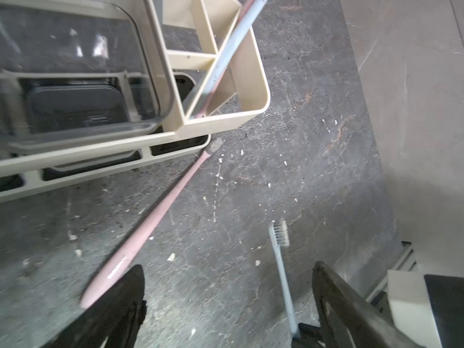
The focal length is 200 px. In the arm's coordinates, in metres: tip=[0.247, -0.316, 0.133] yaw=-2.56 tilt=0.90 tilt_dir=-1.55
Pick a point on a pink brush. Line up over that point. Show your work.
Pink brush: at (111, 273)
Spot straight below the gripper: (162, 249)
Gap right in the picture ≈ -0.041 m
Gap up in the picture ≈ -0.015 m
Picture right, in the arm's axes = (cos(yaw), sin(yaw)) = (cos(-2.56), sin(-2.56)) = (-0.836, -0.549)
Picture up, in the arm's axes = (-sin(yaw), cos(yaw)) = (0.549, -0.836)
Move = gap right · picture right + gap up · picture up = -0.041 · (-0.836, -0.549) + (-0.015) · (0.549, -0.836) = (0.026, 0.035) m
Goal = tip + move = (0.247, -0.316) + (0.026, 0.035) = (0.273, -0.281) m
Distance to move = √(0.026² + 0.035²) = 0.044 m
Lined up before the move (within 0.02 m)? 0.044 ≥ 0.02, so no
